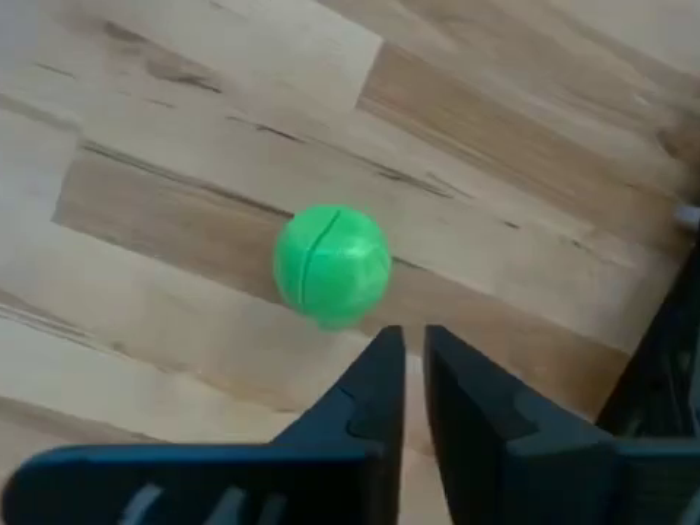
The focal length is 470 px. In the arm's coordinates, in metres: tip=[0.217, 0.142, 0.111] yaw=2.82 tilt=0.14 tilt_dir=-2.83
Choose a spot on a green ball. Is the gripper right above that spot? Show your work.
Green ball: pixel (333, 266)
Where the gripper would land: (372, 258)
Gap right in the image ≈ -0.015 m
Gap up in the image ≈ -0.001 m
Image right, in the arm's axes = (cos(yaw), sin(yaw)) = (cos(2.82), sin(2.82)) = (-0.949, 0.316)
Image up, in the arm's axes = (-sin(yaw), cos(yaw)) = (-0.316, -0.949)
Move = gap right × image right + gap up × image up = -0.015 × (-0.949, 0.316) + (-0.001) × (-0.316, -0.949) = (0.015, -0.004) m
New position = tip + move = (0.217, 0.142) + (0.015, -0.004) = (0.232, 0.138) m
Length of the move = √(0.015² + (-0.004)²) = 0.016 m
Lined up (within 0.02 m)? 0.016 < 0.02, so yes
